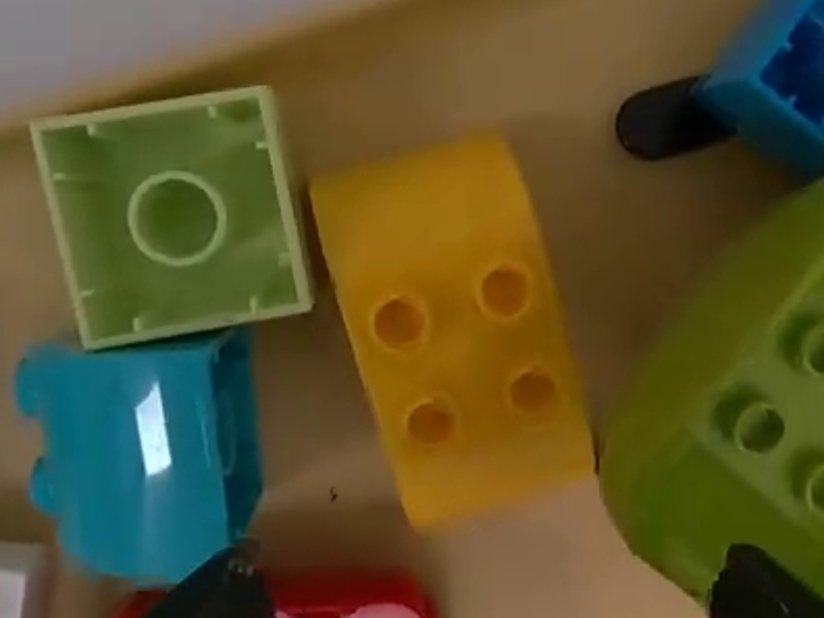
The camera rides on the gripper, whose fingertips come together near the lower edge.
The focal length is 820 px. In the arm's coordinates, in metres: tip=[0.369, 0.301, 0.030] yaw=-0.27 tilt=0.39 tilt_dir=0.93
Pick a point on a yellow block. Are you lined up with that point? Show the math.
Yellow block: pixel (462, 329)
Spot straight below the gripper: (456, 497)
Offset right in the image ≈ 0.001 m
Offset up in the image ≈ 0.026 m
Image right, in the arm's axes = (cos(yaw), sin(yaw)) = (cos(-0.27), sin(-0.27)) = (0.964, -0.267)
Image up, in the arm's axes = (-sin(yaw), cos(yaw)) = (0.267, 0.964)
Move = offset right * image right + offset up * image up = 0.001 * (0.964, -0.267) + 0.026 * (0.267, 0.964) = (0.008, 0.025) m
New position = tip + move = (0.369, 0.301) + (0.008, 0.025) = (0.377, 0.326) m
Distance to move = sqrt(0.008^2 + 0.025^2) = 0.026 m
Lined up (within 0.02 m)? 0.026 >= 0.02, so no
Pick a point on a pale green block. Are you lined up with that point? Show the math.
Pale green block: pixel (175, 215)
Spot straight below the gripper: (456, 497)
Offset right in the image ≈ -0.041 m
Offset up in the image ≈ 0.044 m
Image right, in the arm's axes = (cos(yaw), sin(yaw)) = (cos(-0.27), sin(-0.27)) = (0.964, -0.267)
Image up, in the arm's axes = (-sin(yaw), cos(yaw)) = (0.267, 0.964)
Move = offset right * image right + offset up * image up = -0.041 * (0.964, -0.267) + 0.044 * (0.267, 0.964) = (-0.028, 0.053) m
New position = tip + move = (0.369, 0.301) + (-0.028, 0.053) = (0.341, 0.354) m
Distance to move = sqrt((-0.028)^2 + 0.053^2) = 0.060 m
Lined up (within 0.02 m)? 0.060 >= 0.02, so no
